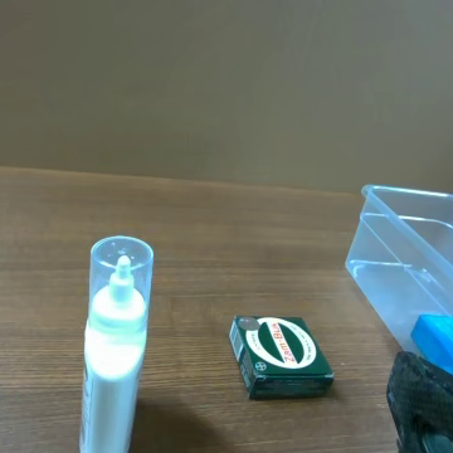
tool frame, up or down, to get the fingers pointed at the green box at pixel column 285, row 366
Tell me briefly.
It's down.
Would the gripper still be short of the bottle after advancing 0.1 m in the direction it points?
no
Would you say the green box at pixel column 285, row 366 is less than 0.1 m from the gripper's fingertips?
no
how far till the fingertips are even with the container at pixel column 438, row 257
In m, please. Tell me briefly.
Something like 0.215 m.
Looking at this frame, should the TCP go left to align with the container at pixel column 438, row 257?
no
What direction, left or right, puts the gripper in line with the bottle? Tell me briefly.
Left for the bottle.
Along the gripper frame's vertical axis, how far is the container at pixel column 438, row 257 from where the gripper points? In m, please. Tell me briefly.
You'd move 0.094 m down.
